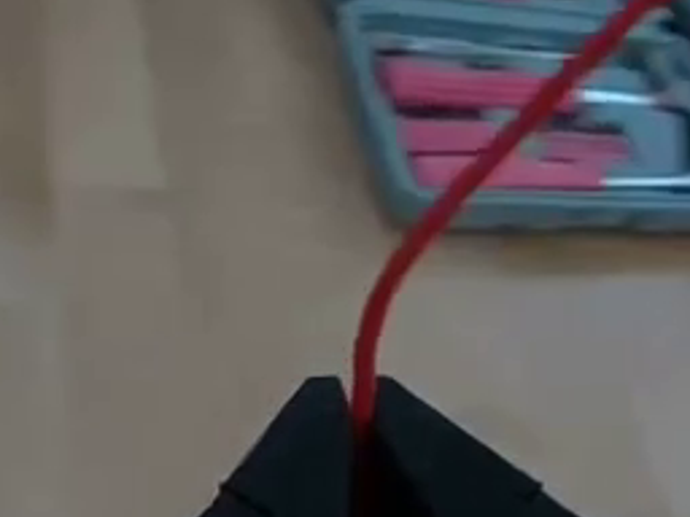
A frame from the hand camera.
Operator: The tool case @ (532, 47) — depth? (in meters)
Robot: 0.446 meters
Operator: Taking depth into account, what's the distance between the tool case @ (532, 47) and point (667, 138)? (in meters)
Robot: 0.079 meters
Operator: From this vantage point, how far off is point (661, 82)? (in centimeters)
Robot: 46.1 centimeters
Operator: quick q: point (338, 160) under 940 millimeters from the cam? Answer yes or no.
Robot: yes
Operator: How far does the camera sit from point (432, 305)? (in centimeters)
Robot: 34.9 centimeters
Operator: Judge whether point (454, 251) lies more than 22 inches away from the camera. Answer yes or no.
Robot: no
